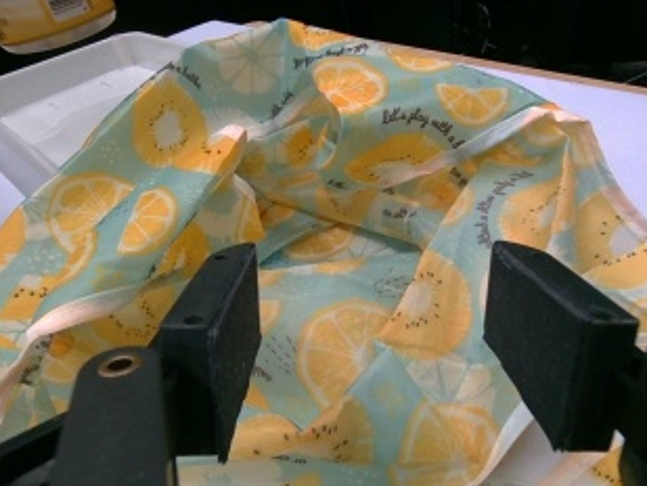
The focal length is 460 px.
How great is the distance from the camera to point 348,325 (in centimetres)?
18.9

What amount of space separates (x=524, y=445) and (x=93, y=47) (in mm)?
612

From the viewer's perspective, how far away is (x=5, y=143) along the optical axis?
0.450 meters

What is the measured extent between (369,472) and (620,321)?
10.8cm

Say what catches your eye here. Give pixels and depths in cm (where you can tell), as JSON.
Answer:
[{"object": "loose cloth", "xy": [363, 202]}, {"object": "tray", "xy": [49, 99], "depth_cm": 52.8}]

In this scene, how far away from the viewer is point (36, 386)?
0.142 metres

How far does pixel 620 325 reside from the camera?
65 millimetres

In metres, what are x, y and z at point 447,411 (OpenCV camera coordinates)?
(0.042, 0.058, 0.154)

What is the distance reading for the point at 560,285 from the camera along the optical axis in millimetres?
77

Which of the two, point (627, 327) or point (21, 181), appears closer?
point (627, 327)

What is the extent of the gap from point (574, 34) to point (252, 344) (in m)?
1.809

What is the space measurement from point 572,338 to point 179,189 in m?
0.152

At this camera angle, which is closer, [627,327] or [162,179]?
[627,327]

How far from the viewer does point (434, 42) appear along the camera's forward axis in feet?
5.214

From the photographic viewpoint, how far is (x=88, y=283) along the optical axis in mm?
156

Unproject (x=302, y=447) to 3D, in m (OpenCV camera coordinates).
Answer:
(-0.007, 0.068, 0.151)

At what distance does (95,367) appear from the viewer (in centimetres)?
6.8

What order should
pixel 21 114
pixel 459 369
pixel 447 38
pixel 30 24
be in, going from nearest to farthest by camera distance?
1. pixel 459 369
2. pixel 30 24
3. pixel 21 114
4. pixel 447 38
